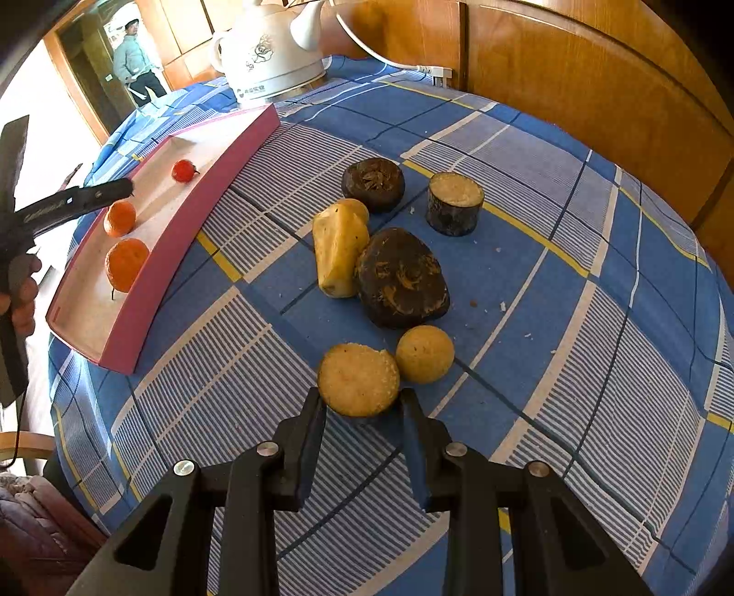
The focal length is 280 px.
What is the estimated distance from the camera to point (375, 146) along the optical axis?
21.1 cm

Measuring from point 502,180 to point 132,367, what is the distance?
11.88 inches

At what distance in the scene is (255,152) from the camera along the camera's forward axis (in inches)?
9.09

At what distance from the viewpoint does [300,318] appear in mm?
150

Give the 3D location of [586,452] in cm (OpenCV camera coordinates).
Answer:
(11.8, 6.9, 10.0)

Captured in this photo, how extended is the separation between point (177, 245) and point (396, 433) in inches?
7.43

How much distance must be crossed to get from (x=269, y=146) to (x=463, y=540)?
1.017ft

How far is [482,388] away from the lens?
12.5 centimetres

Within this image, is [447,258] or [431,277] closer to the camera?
[431,277]

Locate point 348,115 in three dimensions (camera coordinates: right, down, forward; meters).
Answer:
(-0.013, -0.216, 0.240)

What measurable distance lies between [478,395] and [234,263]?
16.5 cm

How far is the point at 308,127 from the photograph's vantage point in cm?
23.7

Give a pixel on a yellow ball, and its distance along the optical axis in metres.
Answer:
[425, 354], 0.116 metres

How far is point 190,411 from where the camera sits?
13.0 cm

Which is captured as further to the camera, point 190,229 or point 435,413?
point 190,229

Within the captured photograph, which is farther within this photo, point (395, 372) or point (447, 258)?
point (447, 258)

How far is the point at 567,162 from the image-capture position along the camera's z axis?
188mm

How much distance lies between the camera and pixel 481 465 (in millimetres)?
69
